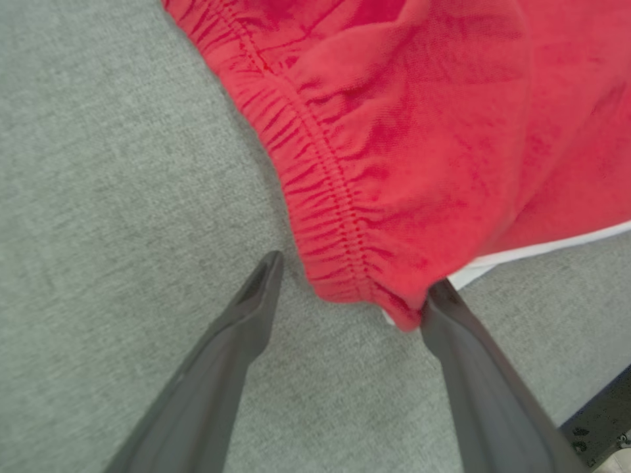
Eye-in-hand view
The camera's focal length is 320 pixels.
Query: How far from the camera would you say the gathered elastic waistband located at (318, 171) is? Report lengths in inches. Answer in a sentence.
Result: The distance between the lens and the gathered elastic waistband located at (318, 171) is 3.6 in.
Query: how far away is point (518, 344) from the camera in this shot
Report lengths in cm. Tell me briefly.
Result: Point (518, 344) sits 10.7 cm from the camera.
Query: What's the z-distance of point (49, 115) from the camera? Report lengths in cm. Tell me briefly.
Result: The distance from the camera to point (49, 115) is 10.0 cm.
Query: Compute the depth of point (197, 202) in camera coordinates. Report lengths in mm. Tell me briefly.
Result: In camera coordinates, point (197, 202) has a depth of 98 mm.
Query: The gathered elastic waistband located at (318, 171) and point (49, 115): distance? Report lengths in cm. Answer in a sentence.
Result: Taking depth into account, the gathered elastic waistband located at (318, 171) and point (49, 115) are 8.4 cm apart.
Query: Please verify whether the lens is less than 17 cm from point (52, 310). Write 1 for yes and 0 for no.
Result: 1
